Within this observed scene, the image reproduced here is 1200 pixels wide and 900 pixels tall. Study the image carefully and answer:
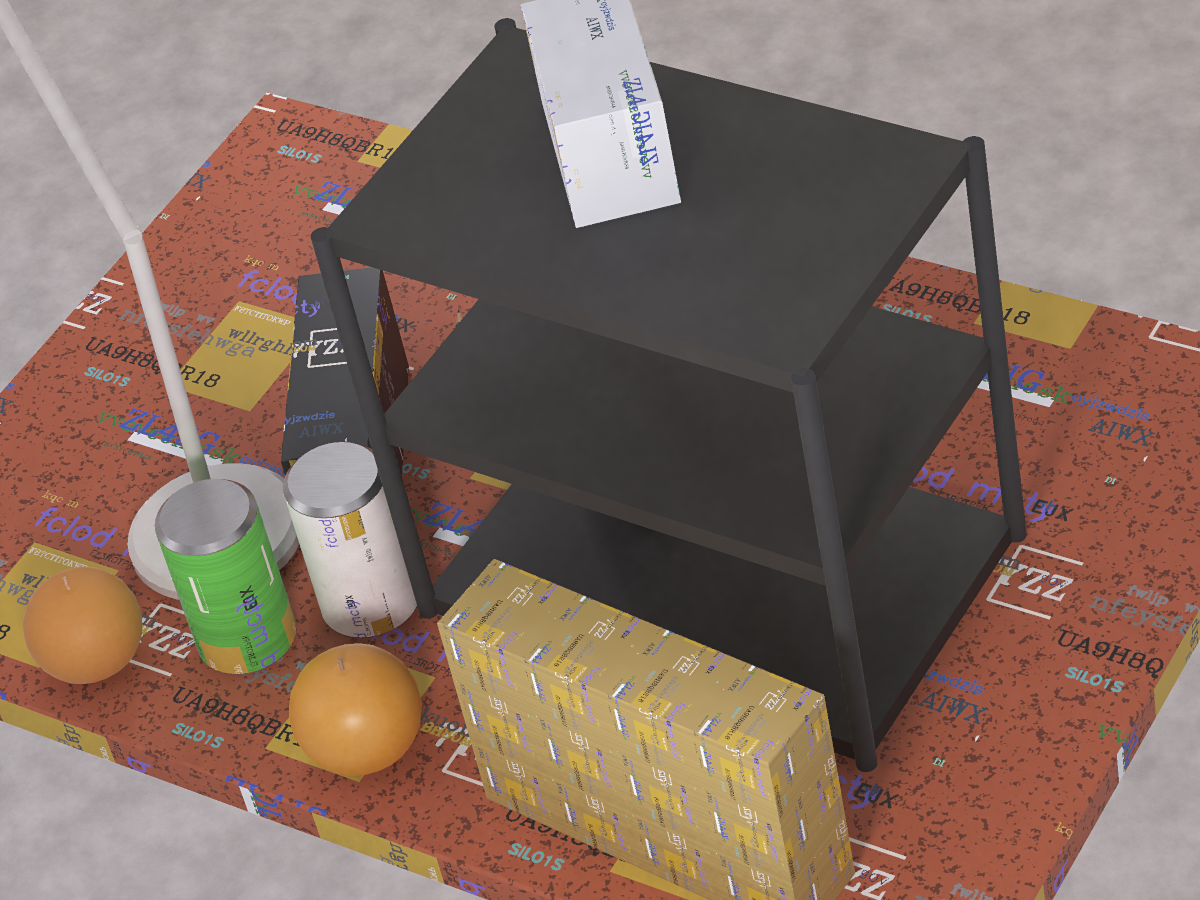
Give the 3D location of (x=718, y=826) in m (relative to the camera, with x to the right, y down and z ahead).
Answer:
(0.068, 0.216, 2.038)

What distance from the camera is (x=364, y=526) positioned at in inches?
87.72

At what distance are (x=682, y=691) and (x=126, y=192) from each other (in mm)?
2162

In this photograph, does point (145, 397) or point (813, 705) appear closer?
point (813, 705)

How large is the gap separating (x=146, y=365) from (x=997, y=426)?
2.152ft

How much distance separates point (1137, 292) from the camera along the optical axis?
3.66m

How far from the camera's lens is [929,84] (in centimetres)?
395.1

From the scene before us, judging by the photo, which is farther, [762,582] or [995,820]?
[762,582]

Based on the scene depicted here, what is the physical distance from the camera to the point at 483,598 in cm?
208.1

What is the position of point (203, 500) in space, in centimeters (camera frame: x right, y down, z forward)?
(-25.0, 3.2, 223.8)

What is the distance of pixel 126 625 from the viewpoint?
227.7 cm

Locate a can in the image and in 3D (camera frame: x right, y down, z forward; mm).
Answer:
(349, 540), at (-158, 57, 2231)

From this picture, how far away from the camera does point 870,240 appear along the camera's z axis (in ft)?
6.56

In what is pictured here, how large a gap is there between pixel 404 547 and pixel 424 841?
19.8cm

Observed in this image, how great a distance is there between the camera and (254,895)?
10.775 ft

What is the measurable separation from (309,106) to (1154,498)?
2.537 ft

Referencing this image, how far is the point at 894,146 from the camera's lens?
6.732ft

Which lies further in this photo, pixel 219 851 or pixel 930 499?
pixel 219 851
